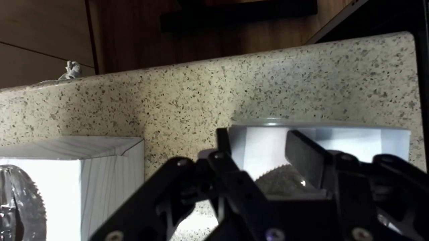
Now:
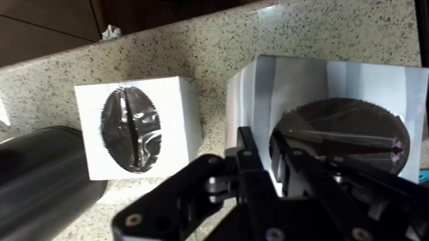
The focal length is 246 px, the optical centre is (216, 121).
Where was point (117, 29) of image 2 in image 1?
[76, 67]
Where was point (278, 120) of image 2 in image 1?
out of view
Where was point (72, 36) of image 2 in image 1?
[60, 61]
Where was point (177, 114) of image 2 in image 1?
[72, 211]
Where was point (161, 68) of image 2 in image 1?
[105, 122]
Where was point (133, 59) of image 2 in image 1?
[74, 108]
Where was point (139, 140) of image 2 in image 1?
[22, 237]
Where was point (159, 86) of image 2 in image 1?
[51, 170]
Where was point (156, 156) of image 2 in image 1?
out of view
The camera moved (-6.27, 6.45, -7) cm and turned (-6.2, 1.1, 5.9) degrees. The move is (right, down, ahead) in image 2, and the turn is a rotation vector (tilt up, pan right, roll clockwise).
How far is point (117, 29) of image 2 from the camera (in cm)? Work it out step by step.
In image 1: (76, 67)
Lens distortion: small
Corrected for the turn = (76, 67) rotated by (6.2, -1.1, -5.9) degrees = (59, 53)
Parallax in x = 59 − 117 = -58 px
Pixels from centre = 59 − 216 = -157 px
Depth = (focal length × move right − pixels from centre × move ahead) ÷ parallax = (246 × (-6.27) − (-157) × (-7)) ÷ (-58) = (-1542.42 − 1099) ÷ (-58) = -2641.42 ÷ (-58) = 45.5 cm
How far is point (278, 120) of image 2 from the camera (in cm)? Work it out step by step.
In image 1: out of view, so can't triangulate
Estimated depth ≈ 16.7 cm
